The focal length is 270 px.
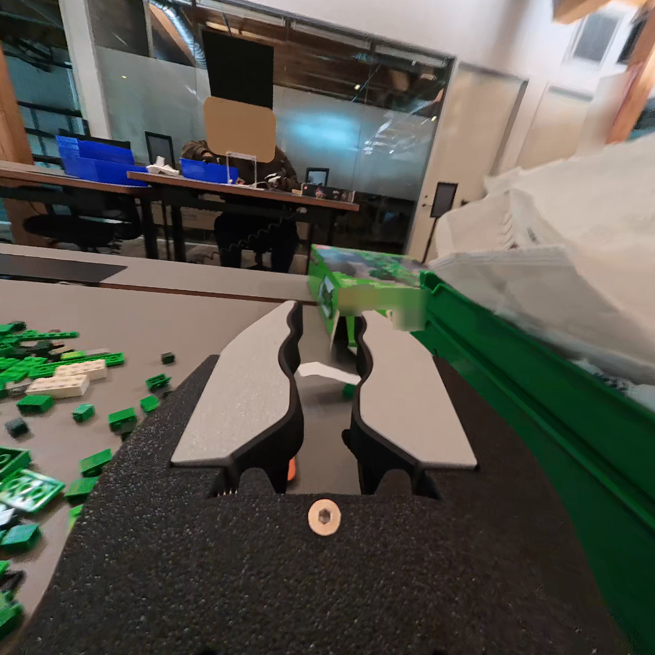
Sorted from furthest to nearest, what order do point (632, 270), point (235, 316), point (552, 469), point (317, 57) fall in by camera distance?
point (317, 57)
point (235, 316)
point (552, 469)
point (632, 270)

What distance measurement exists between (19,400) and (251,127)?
5.167 feet

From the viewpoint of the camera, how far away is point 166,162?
2255 mm

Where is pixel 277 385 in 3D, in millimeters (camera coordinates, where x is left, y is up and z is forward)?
(15, -17, 81)

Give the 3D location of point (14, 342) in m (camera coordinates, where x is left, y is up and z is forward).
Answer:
(0.298, -0.014, 0.262)

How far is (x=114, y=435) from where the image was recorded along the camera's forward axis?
19.7cm

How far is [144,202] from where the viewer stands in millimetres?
1758

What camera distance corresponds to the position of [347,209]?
1702 mm

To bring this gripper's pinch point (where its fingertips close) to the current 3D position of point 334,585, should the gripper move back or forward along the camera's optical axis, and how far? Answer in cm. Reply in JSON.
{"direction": "back", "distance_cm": 10.1}

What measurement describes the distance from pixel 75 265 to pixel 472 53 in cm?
446.1

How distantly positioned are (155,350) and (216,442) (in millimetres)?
277

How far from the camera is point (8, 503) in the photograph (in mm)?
146

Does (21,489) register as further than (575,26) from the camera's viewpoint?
No

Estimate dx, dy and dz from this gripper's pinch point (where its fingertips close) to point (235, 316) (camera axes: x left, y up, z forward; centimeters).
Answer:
(13.2, 0.5, 24.8)

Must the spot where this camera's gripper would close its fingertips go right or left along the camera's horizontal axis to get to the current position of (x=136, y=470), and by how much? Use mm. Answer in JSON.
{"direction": "left", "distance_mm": 42}

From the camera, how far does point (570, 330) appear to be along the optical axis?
101mm

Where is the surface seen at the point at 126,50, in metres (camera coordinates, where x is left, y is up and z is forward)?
(2.070, 2.849, 2.828)

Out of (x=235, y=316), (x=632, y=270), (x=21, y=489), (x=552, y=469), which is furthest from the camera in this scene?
(x=235, y=316)

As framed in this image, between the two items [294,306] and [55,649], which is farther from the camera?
[294,306]

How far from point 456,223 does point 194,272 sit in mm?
503

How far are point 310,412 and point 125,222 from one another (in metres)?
2.369

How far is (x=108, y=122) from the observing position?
300.0 cm

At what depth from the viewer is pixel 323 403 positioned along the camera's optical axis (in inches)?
10.14

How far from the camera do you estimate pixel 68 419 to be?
204 millimetres

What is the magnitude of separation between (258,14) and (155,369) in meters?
4.149

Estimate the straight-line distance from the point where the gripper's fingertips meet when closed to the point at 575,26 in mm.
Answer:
5258

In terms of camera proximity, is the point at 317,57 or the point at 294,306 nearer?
the point at 294,306
